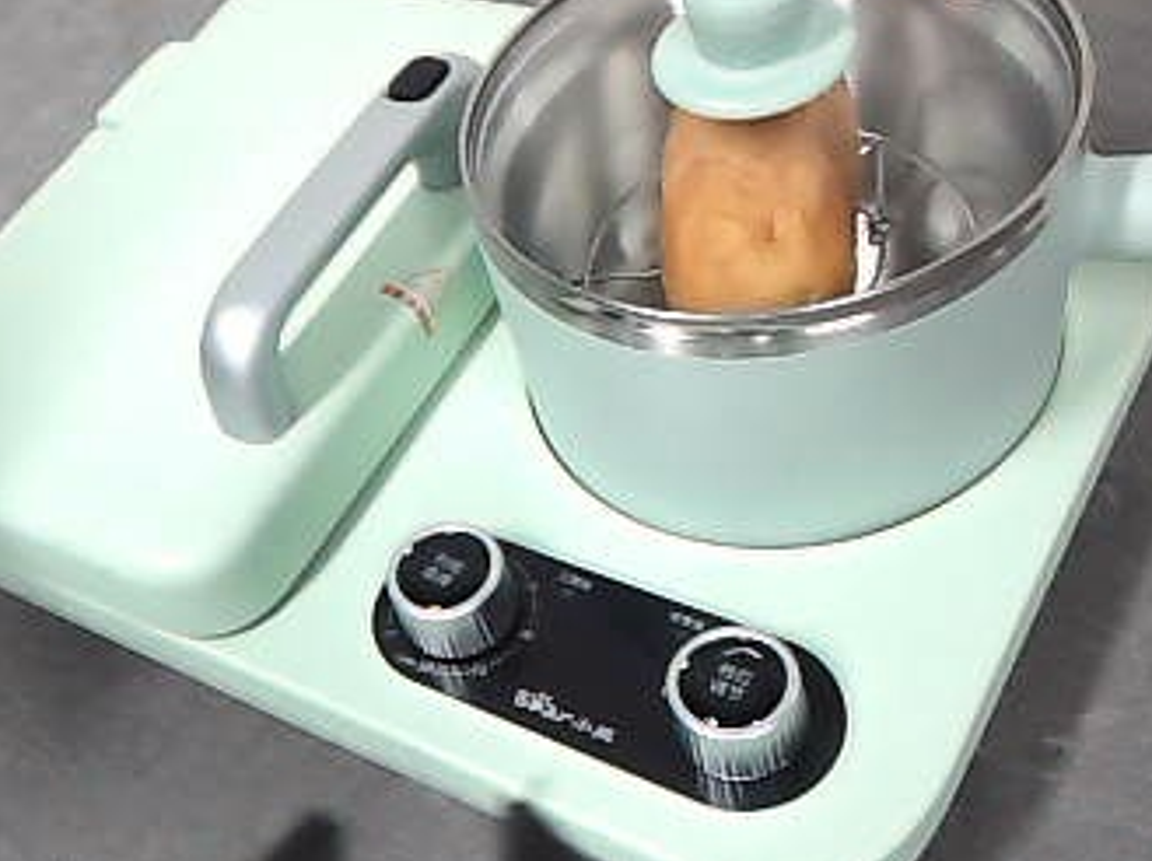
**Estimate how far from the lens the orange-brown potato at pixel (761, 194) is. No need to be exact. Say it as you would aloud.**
Thirty-nine centimetres

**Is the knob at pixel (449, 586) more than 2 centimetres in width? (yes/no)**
Yes

